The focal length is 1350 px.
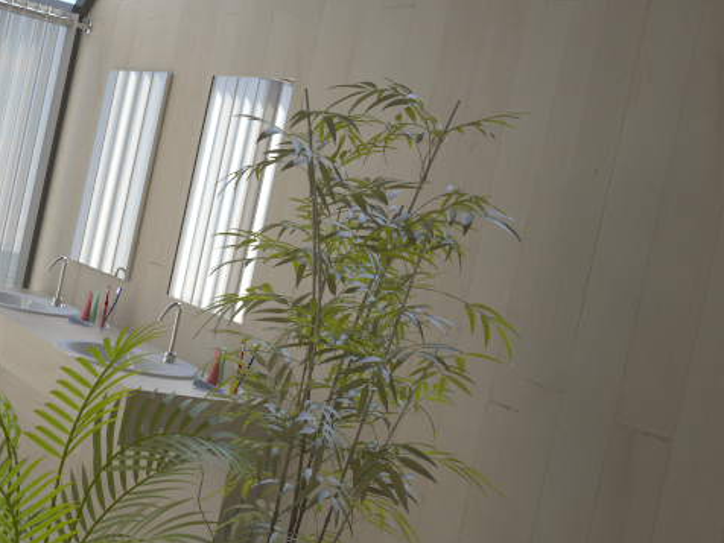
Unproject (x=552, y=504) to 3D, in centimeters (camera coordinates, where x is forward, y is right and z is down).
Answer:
(322, 45, 55)

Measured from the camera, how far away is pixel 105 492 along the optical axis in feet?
16.5

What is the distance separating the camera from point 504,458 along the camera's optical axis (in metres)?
3.38

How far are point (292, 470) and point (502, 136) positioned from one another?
129 centimetres

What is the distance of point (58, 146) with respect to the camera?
6.47 metres

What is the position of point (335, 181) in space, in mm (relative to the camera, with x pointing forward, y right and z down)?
(3197, -64, -214)

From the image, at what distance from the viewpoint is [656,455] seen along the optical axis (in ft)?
9.75

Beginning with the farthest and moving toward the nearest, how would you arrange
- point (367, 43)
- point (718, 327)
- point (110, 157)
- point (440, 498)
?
point (110, 157)
point (367, 43)
point (440, 498)
point (718, 327)

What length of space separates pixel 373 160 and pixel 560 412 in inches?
46.2

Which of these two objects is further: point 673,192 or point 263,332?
point 263,332

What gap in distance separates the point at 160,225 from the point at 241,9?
3.03ft

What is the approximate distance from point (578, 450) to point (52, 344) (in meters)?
2.15

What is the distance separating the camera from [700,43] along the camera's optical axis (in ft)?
10.0

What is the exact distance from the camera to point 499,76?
364cm

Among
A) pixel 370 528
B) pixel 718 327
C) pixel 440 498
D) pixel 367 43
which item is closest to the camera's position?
pixel 718 327

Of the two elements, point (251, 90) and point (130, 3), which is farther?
point (130, 3)

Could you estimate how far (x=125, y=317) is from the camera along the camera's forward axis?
5463mm

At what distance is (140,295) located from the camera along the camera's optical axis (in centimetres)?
537

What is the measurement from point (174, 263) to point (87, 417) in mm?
2479

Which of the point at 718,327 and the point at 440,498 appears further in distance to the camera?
the point at 440,498

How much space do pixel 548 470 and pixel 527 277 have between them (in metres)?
0.49

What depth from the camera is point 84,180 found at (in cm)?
610

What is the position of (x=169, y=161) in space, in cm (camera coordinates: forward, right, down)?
(535, -77, -44)
